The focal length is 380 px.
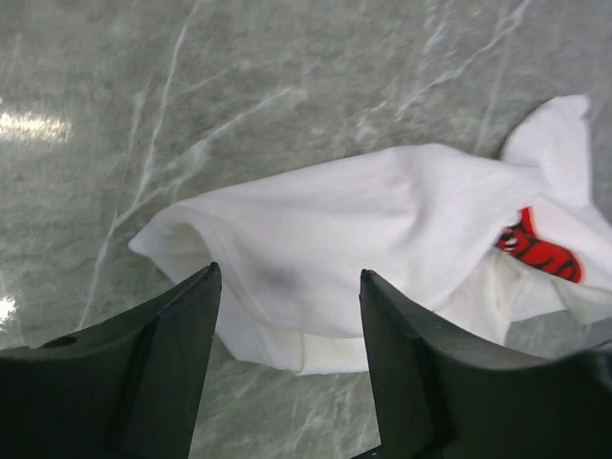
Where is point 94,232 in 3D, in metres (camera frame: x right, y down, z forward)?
(-0.119, 0.001, 0.210)

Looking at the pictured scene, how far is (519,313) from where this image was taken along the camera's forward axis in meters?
0.435

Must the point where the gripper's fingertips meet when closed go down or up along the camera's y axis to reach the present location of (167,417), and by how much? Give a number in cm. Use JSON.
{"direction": "down", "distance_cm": 3.0}

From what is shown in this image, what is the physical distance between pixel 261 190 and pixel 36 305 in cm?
14.3

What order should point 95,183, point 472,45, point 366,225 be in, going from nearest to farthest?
point 95,183, point 366,225, point 472,45

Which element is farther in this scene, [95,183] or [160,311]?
[95,183]

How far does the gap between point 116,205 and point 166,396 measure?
152 millimetres

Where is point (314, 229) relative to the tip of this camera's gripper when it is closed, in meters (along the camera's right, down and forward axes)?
(0.012, -0.020, 0.094)

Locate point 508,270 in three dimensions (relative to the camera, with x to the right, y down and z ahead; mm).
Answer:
(230, 43, 419)

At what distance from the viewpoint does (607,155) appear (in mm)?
544

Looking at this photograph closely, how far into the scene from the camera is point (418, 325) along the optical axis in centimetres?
8.9

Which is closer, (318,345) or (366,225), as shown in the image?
(366,225)

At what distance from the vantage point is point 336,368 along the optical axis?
29.0cm

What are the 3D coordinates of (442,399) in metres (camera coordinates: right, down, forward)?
(0.023, 0.028, 0.062)

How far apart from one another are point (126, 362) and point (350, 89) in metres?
0.267

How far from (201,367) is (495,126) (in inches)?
15.39

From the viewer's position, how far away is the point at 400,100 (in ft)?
1.048

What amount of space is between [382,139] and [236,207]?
149 mm

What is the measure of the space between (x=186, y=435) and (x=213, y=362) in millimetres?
150

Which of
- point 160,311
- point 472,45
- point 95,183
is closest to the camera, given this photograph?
point 160,311

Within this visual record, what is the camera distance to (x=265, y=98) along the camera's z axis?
255 mm

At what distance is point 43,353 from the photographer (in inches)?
2.57

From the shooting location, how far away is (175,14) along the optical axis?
8.66 inches

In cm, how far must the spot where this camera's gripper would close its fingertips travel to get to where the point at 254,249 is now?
8.1

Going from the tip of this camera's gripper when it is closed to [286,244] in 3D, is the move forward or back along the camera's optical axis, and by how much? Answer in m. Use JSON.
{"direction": "forward", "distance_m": 0.084}

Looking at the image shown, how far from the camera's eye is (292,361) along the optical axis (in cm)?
26.8

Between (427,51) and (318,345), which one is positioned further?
(427,51)
